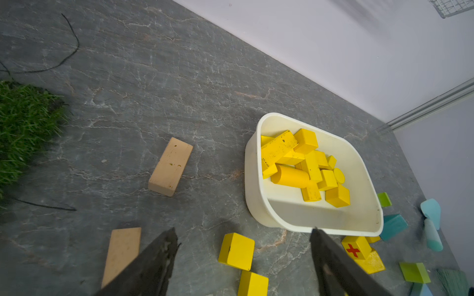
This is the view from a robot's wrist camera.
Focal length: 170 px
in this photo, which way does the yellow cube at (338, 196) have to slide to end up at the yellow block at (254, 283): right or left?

left

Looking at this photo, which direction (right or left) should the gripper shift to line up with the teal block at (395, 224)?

right

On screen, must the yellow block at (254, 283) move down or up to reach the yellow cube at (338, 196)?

up

